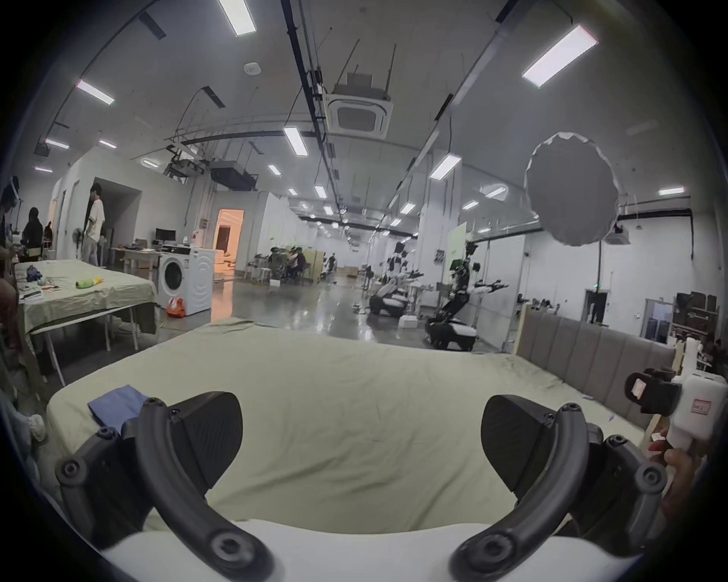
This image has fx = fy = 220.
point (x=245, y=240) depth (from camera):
655 centimeters.
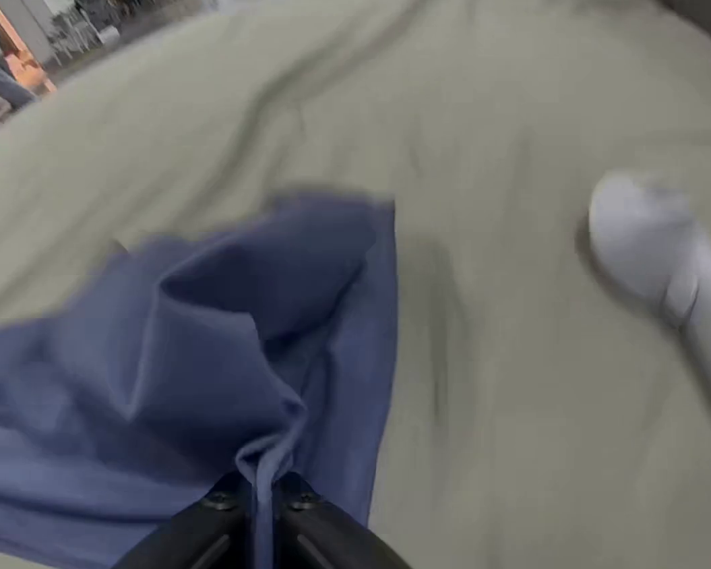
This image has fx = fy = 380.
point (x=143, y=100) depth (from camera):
40 centimeters.
